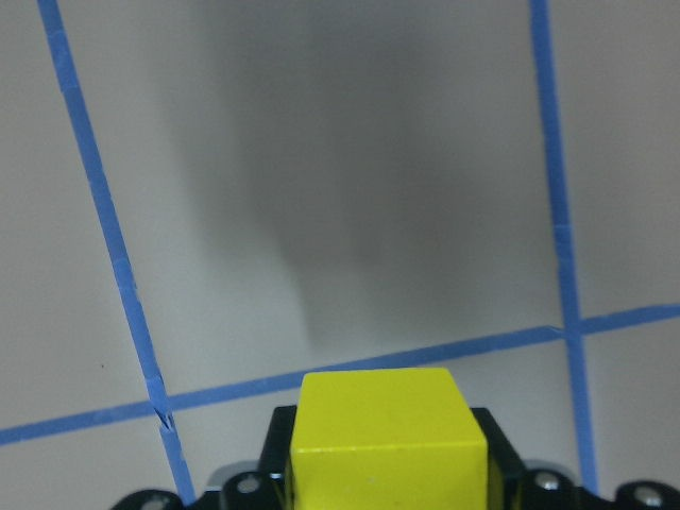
**Next, the distance between the spot at <295, 113> and the spot at <613, 149>. Report lengths in cm. Tell me briefly.**
I get 17 cm.

**Which of these two is further from the camera: the spot at <406, 466>, the spot at <295, 113>? Tell me briefly.**
The spot at <295, 113> is deeper.

**What's farther from the viewpoint: the spot at <151, 50> or the spot at <594, 456>? Tell me briefly.**
The spot at <594, 456> is further.

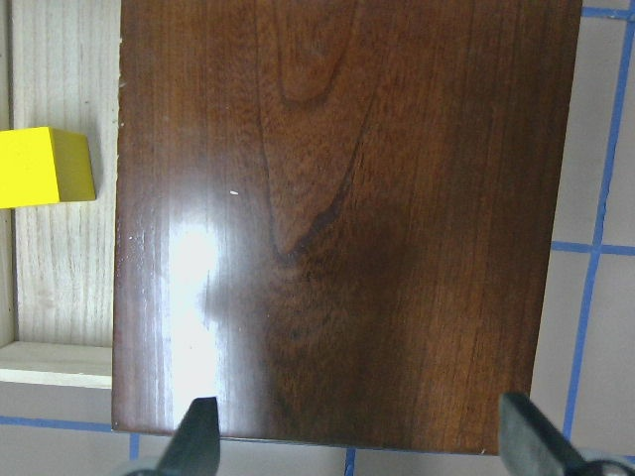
**Next, the distance between the spot at <520, 32> and the spot at <613, 383>. Report lengths in cm. Tell me briefly.**
I get 44 cm.

**Which of these two is further from the camera: the spot at <530, 197>, the spot at <613, 383>? Tell me briefly.**
The spot at <613, 383> is deeper.

**What's farther from the viewpoint: the spot at <72, 332> or the spot at <259, 125>? Tell me briefly.**
The spot at <72, 332> is further.

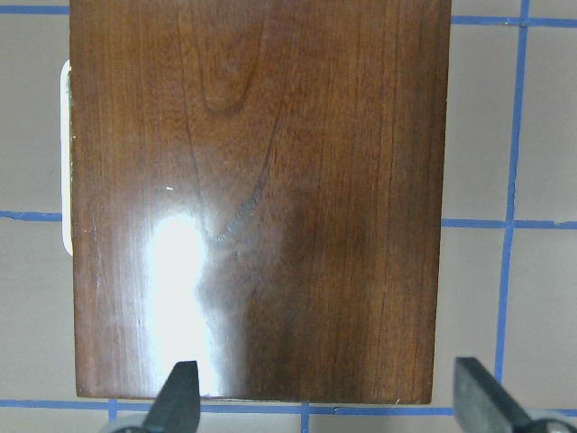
**Next, the distance between the spot at <542, 284> and the spot at <325, 88>. Report lengths in cm. Tell me briefly.**
I get 41 cm.

**Which of these two is further from the camera: the spot at <295, 188>, the spot at <479, 89>? Tell me briefly.**
The spot at <479, 89> is deeper.

**What's farther from the viewpoint: the spot at <542, 284> or the spot at <315, 60>? Tell me briefly.**
The spot at <542, 284> is further.

